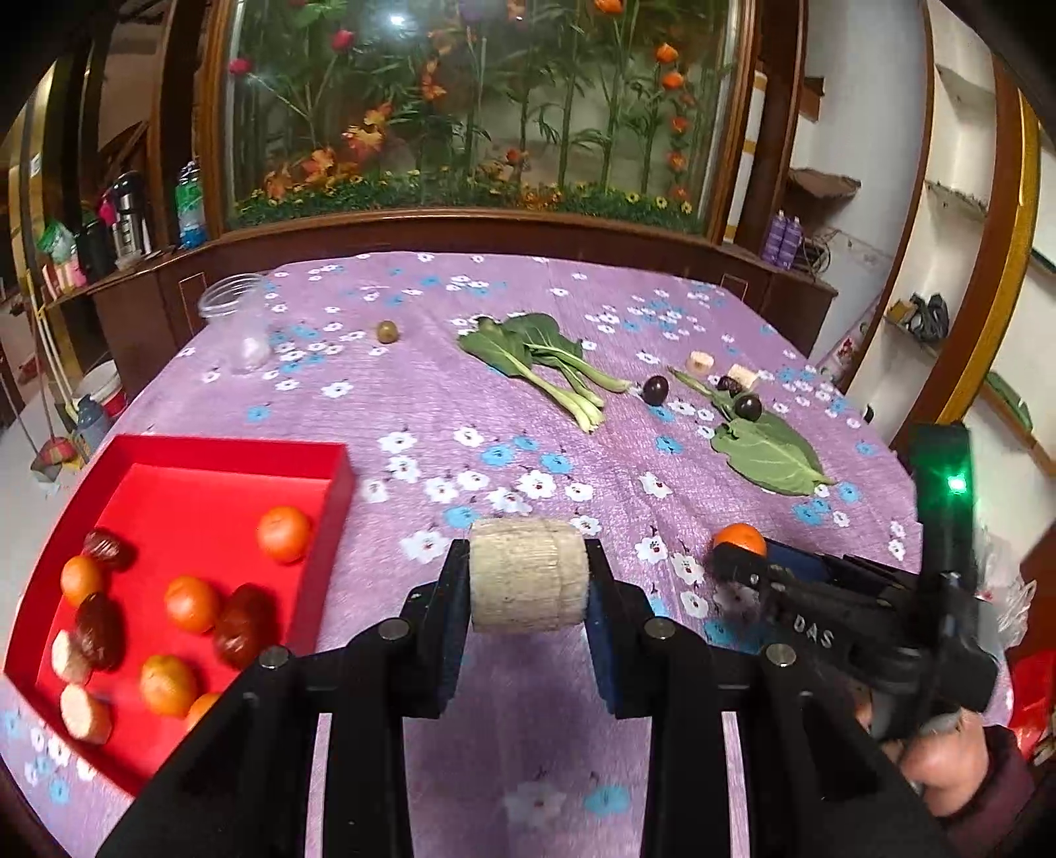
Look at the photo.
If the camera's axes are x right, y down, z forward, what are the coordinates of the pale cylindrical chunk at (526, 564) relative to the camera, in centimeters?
(0.0, 3.0, 9.8)
